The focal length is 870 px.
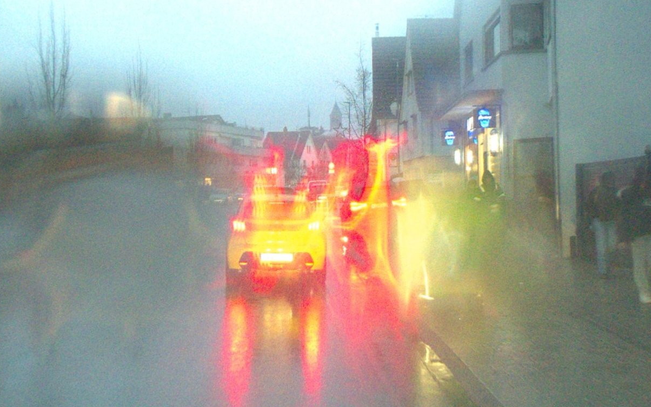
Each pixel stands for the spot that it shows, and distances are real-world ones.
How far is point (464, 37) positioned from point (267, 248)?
1868cm

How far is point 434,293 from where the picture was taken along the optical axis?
35.3 feet

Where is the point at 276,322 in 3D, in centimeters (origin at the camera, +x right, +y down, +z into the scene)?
(-80, 183, 1407)

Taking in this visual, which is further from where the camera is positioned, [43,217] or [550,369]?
[43,217]

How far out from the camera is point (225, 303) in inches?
464

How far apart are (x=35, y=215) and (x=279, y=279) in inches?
371

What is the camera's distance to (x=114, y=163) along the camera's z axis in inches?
2578

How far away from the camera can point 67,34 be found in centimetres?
2438

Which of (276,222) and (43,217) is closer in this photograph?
(276,222)

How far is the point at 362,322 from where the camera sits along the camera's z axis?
1030 cm

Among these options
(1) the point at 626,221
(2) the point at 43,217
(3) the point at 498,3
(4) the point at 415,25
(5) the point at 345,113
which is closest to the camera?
(1) the point at 626,221

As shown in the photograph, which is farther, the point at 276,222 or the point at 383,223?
the point at 383,223

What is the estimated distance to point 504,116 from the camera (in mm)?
23431

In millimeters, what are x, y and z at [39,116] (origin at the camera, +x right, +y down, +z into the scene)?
(-7977, -2323, 24151)

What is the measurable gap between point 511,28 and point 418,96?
67.1ft

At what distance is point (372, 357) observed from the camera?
8294 millimetres

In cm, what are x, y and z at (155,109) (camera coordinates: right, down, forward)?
(-745, -395, 3820)

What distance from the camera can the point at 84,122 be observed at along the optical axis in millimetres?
64783

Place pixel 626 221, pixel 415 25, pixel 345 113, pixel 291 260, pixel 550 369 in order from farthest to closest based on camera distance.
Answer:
pixel 415 25
pixel 345 113
pixel 291 260
pixel 626 221
pixel 550 369

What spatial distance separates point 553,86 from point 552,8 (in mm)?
1931

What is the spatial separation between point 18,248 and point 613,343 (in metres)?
13.1

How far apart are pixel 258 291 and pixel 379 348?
554 centimetres

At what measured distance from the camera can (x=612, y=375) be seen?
7123 millimetres
